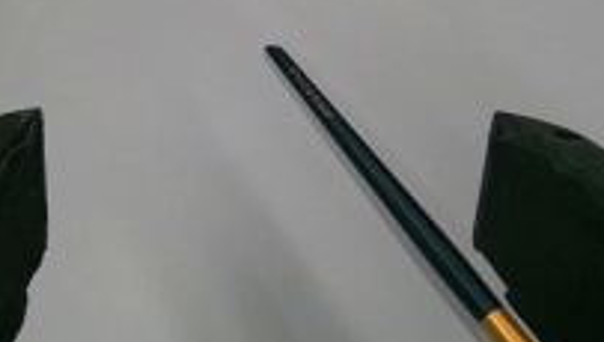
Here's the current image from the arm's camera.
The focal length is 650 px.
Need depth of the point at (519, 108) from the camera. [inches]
8.1in
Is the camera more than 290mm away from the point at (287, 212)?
nope
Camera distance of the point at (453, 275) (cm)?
17.9cm
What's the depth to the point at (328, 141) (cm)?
20.5cm
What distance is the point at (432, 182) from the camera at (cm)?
19.5cm
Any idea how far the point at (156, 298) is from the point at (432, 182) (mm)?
85mm
